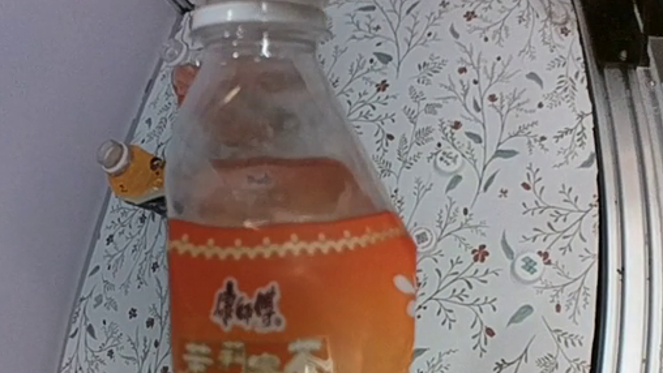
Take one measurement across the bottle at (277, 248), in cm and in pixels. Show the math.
Actual span ≈ 3.8 cm
Edge pixels: (168, 252), (413, 244)
Span in the image = sqrt((413 - 168)^2 + (252 - 244)^2) = 245 px
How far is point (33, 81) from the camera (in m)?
0.600
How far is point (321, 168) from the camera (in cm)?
7.0
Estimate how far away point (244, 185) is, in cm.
6.6
